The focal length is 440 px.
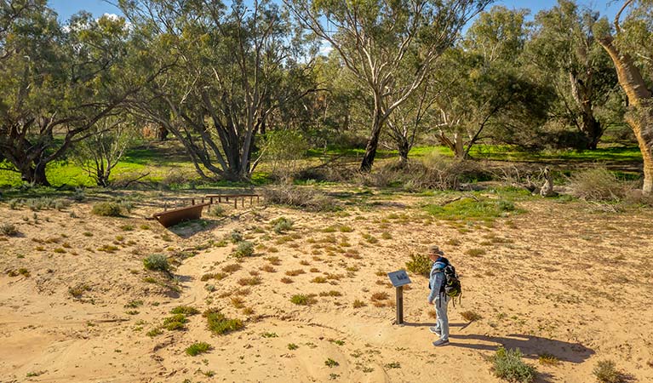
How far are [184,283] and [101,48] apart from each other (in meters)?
19.2

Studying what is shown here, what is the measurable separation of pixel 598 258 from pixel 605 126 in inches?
1278

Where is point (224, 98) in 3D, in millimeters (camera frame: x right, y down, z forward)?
(-7763, -7083, 33062)

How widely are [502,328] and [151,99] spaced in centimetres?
2520

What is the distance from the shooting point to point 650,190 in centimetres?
1883

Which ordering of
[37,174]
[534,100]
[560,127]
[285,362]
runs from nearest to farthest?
1. [285,362]
2. [37,174]
3. [534,100]
4. [560,127]

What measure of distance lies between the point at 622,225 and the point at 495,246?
5.44 m

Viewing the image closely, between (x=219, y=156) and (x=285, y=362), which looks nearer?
(x=285, y=362)

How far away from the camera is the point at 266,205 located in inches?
806

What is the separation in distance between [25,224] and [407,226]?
1309 centimetres

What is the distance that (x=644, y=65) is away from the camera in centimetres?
2294

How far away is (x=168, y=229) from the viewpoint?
16078 mm

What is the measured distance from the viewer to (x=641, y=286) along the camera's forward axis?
393 inches

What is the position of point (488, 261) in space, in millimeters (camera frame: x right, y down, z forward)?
(4551, 1976, 12242)

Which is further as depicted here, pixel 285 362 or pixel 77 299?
pixel 77 299

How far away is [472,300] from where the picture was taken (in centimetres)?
974

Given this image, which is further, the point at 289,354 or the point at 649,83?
the point at 649,83

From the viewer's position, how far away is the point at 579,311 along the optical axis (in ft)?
29.5

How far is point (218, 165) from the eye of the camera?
134ft

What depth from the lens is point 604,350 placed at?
770cm

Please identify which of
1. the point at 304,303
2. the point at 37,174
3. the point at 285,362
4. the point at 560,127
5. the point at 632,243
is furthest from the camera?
the point at 560,127

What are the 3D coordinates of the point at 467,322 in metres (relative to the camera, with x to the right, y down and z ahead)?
(2.86, 2.67, 8.82)

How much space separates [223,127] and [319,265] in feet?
80.2
